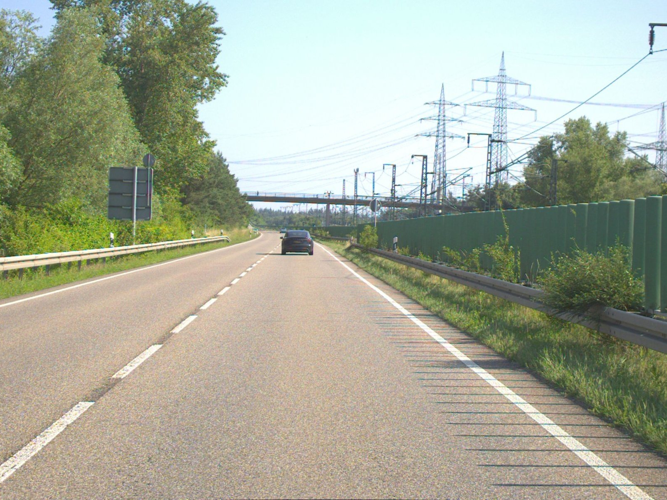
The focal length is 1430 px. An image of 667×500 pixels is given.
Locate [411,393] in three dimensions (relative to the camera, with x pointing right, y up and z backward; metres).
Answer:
(0.72, -1.32, -13.27)

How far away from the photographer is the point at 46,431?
10.4m

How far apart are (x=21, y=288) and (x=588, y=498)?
77.4 ft

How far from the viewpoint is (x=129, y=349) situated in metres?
17.3

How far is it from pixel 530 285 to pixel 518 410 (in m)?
11.4

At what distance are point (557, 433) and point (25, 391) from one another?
16.2ft

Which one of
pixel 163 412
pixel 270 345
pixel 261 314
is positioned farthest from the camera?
pixel 261 314

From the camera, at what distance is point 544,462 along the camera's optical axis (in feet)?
31.1

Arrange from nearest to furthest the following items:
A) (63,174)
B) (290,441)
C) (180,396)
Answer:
1. (290,441)
2. (180,396)
3. (63,174)

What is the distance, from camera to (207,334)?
19838 millimetres

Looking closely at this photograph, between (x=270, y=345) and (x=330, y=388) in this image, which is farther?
(x=270, y=345)

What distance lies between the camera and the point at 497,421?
11467 millimetres

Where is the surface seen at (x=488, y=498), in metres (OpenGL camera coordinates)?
(0.89, -1.41, -8.19)

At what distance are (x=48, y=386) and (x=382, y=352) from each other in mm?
5254

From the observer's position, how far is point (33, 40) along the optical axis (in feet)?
220

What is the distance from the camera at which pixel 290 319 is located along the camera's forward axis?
23388 millimetres

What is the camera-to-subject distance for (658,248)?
15.2 m

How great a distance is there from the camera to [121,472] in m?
8.79

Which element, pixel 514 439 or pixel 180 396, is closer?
pixel 514 439

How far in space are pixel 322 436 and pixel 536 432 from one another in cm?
165

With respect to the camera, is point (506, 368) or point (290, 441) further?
point (506, 368)

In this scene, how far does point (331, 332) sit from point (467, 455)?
35.2ft

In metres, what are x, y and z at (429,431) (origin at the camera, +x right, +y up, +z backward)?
(0.73, -1.37, -10.86)
